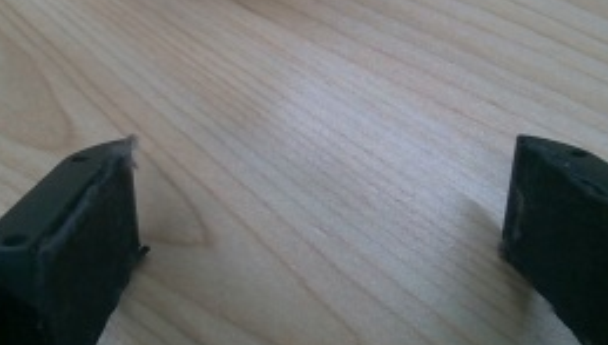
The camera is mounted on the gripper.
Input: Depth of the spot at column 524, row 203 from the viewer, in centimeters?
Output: ~8.7 cm
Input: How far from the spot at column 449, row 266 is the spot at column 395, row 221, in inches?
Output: ~0.5 in
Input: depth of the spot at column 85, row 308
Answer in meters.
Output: ~0.069 m
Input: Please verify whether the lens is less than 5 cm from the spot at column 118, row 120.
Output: no
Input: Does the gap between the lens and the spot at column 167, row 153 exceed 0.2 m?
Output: no
